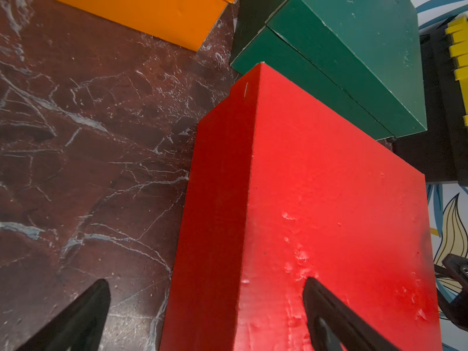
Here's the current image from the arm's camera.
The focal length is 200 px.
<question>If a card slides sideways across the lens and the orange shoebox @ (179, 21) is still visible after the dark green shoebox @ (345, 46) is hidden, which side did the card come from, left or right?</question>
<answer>right</answer>
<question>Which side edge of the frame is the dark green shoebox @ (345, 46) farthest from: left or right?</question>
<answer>left</answer>
